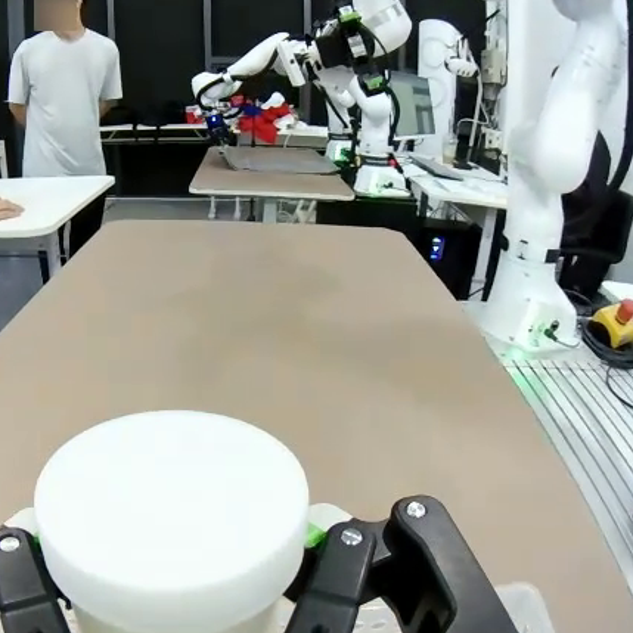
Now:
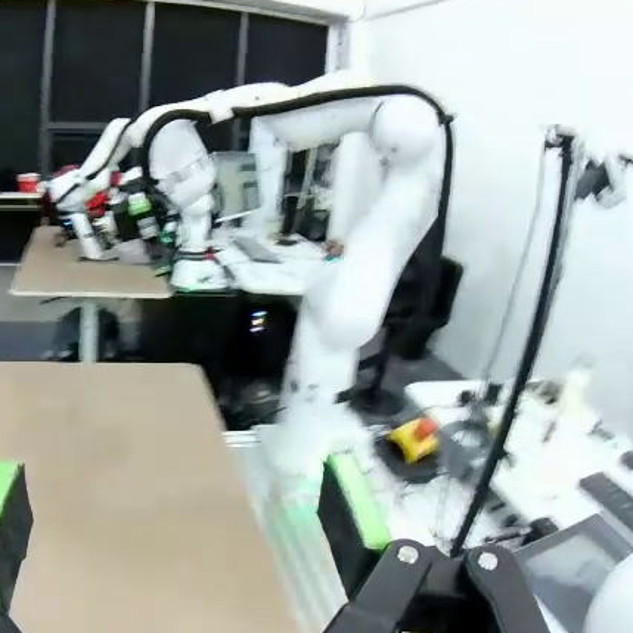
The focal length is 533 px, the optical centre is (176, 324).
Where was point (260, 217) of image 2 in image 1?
[435, 142]
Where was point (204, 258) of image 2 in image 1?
[387, 164]
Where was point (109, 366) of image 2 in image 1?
[308, 226]
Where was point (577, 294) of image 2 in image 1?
out of view
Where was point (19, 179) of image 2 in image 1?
[186, 110]
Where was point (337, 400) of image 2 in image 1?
[547, 259]
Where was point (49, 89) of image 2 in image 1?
[211, 23]
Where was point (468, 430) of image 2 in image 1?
out of view
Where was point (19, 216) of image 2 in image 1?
[187, 150]
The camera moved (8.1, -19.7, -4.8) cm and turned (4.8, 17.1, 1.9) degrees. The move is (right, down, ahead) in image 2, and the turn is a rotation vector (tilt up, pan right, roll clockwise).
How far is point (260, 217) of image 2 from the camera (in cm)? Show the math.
In image 1: (435, 142)
Lens distortion: too large to triangulate
Depth by eye: about 312.4 cm
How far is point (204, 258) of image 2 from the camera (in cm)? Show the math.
In image 1: (387, 164)
Lens distortion: too large to triangulate
Depth by eye: about 207.1 cm
